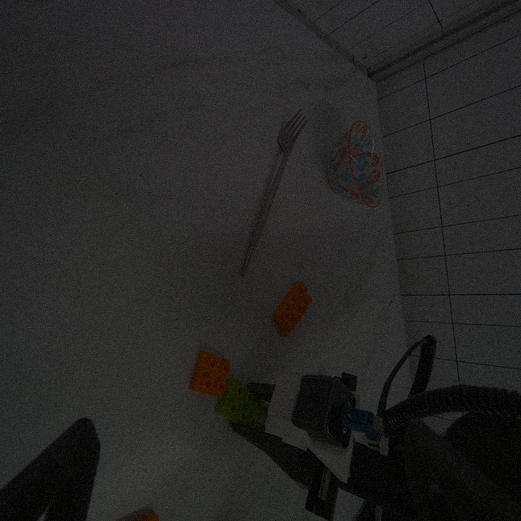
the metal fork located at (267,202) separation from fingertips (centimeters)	27.9
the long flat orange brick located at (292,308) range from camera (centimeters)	35.4
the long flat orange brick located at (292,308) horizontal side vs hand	right
